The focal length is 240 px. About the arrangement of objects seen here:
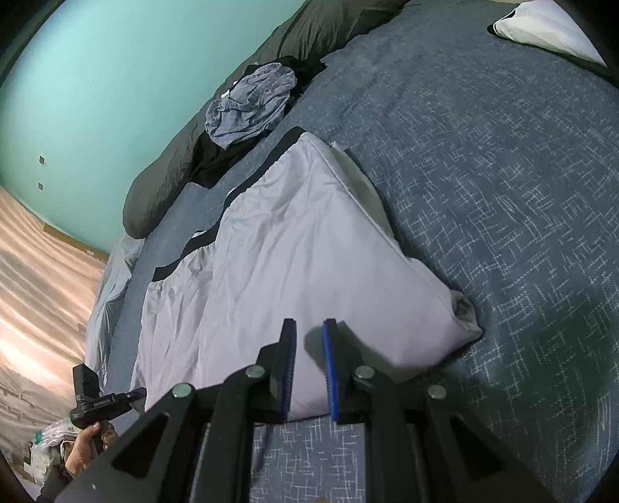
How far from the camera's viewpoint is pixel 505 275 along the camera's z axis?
10.6 cm

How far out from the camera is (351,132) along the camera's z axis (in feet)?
0.959

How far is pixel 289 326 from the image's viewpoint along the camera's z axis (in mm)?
115

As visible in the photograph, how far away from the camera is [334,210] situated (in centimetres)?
16.3

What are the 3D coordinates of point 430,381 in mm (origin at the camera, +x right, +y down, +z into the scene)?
(70, 67, 113)

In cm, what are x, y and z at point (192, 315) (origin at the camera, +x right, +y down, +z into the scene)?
(-15.6, 6.7, 28.7)

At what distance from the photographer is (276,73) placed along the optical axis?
1.729 feet

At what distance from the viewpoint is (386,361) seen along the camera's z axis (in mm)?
110

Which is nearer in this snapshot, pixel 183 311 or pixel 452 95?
pixel 452 95

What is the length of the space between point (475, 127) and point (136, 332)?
2.933 feet

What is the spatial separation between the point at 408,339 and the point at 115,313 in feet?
4.581

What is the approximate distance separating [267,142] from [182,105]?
87.0 cm

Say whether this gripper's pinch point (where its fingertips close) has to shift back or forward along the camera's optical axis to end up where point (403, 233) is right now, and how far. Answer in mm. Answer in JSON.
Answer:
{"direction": "forward", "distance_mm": 54}

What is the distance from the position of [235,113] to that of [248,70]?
27.3 cm

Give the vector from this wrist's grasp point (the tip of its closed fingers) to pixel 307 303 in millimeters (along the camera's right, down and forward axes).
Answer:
(-2, -13, 19)

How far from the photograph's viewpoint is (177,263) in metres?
0.425

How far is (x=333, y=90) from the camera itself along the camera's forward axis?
1.379ft

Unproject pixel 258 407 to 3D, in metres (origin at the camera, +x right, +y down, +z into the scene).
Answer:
(-0.017, 0.047, 0.068)

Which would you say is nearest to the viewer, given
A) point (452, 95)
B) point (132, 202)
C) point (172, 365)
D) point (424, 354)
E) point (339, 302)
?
point (424, 354)

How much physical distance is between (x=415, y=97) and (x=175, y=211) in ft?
3.109

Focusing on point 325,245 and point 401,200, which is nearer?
point 325,245

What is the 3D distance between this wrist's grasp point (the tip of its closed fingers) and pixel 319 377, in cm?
3.0

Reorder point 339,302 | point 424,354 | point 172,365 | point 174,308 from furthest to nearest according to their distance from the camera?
point 174,308, point 172,365, point 339,302, point 424,354

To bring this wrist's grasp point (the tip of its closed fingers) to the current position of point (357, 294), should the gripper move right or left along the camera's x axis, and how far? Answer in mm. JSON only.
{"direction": "right", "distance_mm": 25}

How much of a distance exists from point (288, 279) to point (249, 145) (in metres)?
0.530

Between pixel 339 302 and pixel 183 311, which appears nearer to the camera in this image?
pixel 339 302

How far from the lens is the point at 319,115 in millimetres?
392
